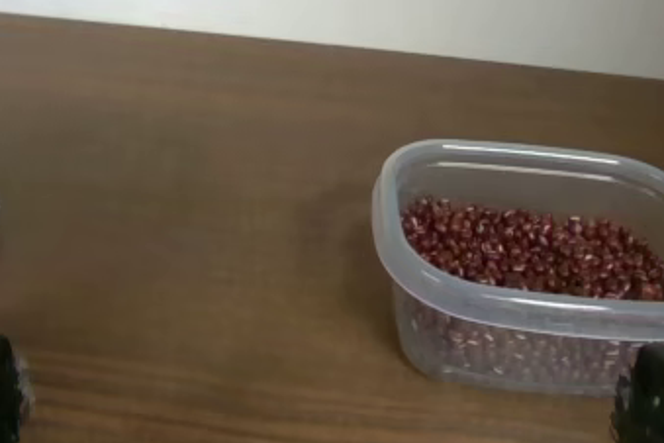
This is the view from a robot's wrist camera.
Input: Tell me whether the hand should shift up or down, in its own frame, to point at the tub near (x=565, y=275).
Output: Down
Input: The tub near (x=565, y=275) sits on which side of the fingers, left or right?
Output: Right
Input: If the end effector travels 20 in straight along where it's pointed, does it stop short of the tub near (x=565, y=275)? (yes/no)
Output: No
